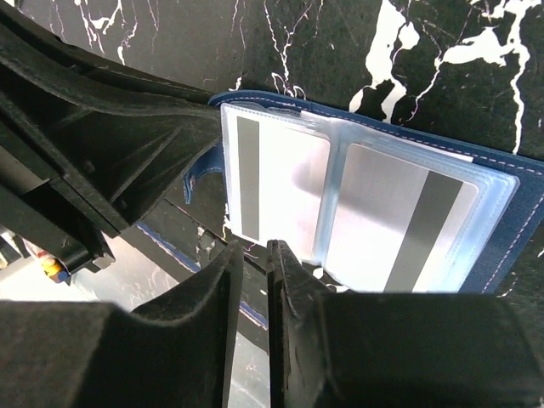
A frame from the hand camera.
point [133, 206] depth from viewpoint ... 16 centimeters
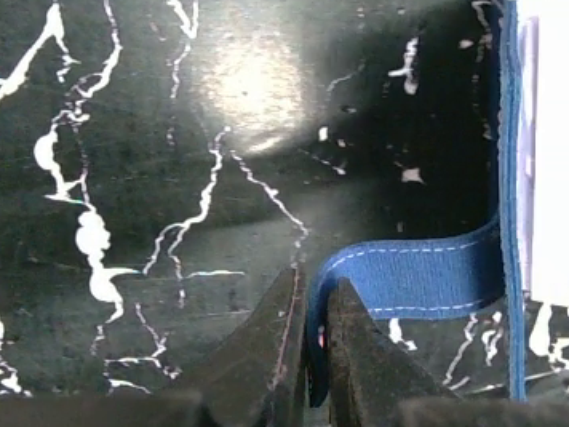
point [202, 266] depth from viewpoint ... 19 centimeters
